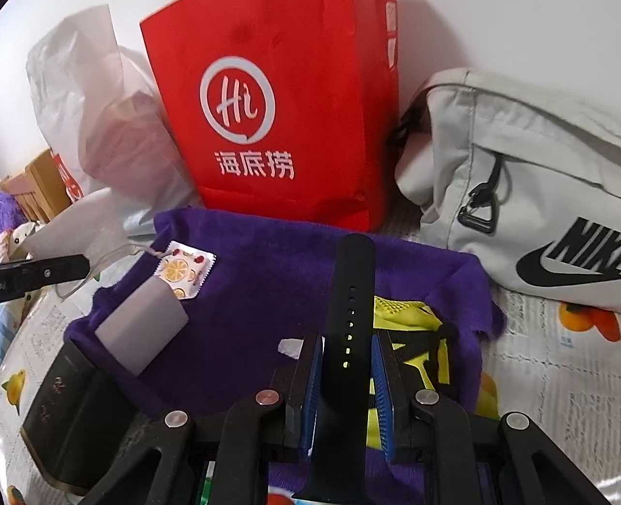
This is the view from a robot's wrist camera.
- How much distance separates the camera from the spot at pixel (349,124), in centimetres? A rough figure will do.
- 21 cm
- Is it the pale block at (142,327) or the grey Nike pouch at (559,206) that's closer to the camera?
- the grey Nike pouch
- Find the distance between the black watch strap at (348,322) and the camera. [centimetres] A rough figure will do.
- 12 cm
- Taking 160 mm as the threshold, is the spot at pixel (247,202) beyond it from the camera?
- yes
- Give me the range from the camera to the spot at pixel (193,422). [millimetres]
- 67 mm
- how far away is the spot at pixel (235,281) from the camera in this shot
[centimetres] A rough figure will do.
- 29 cm
